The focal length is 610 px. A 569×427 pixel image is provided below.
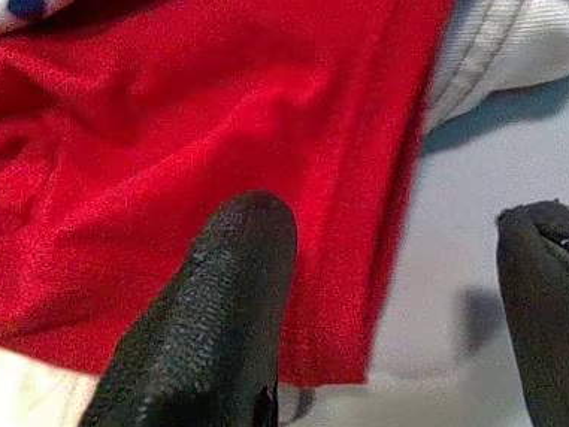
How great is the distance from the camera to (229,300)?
0.070m

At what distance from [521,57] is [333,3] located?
0.157 feet

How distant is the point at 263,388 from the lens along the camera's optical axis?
0.250 feet

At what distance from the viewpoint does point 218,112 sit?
15.6 cm

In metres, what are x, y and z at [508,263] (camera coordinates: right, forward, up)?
(0.035, 0.093, -0.008)

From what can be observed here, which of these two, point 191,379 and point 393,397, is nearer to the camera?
point 191,379

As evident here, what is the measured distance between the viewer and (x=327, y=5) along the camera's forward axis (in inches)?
5.33

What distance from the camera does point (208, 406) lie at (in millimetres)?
62

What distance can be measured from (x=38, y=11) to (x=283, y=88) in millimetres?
67

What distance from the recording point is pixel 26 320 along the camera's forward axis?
173 millimetres

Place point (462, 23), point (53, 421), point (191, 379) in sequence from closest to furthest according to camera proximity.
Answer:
1. point (191, 379)
2. point (462, 23)
3. point (53, 421)

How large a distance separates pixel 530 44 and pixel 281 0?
2.36 inches

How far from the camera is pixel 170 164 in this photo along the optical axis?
15.4 cm

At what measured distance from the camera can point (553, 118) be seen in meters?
0.163

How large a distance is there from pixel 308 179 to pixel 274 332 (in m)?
0.071

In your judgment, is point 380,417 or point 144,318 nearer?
point 144,318

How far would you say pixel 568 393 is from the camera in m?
0.074

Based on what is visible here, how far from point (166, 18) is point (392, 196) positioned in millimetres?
73

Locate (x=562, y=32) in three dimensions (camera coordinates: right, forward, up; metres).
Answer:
(0.065, 0.134, 0.043)

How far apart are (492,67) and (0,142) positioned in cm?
14.3

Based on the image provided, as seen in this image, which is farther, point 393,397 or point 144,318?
point 393,397

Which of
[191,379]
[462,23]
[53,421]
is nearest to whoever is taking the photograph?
[191,379]

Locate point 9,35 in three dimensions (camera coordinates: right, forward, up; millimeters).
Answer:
(-75, 169, 49)
